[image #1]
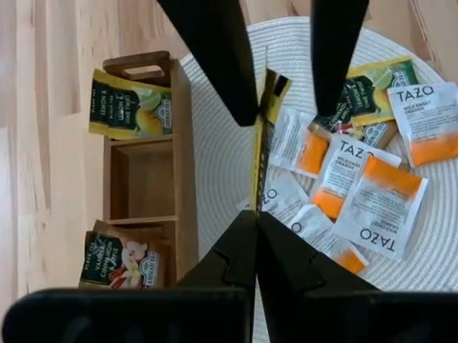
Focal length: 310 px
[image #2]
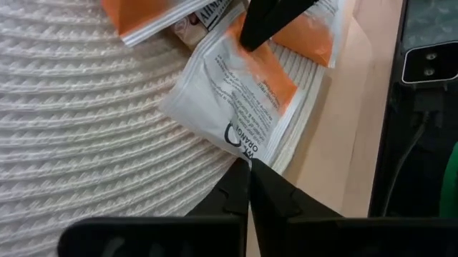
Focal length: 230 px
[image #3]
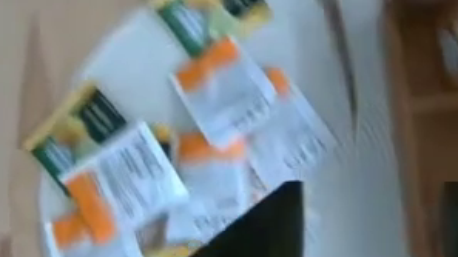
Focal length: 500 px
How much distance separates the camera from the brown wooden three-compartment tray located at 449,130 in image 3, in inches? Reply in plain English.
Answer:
That's 14.1 inches.
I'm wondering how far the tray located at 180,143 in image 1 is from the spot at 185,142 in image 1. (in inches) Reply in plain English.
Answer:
About 0.5 inches.
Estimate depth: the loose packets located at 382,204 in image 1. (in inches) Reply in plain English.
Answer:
11.2 inches, roughly.
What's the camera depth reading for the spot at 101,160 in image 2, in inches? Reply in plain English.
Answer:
Somewhere near 3.3 inches.
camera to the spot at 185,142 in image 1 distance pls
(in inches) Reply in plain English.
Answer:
It's about 12.3 inches away.
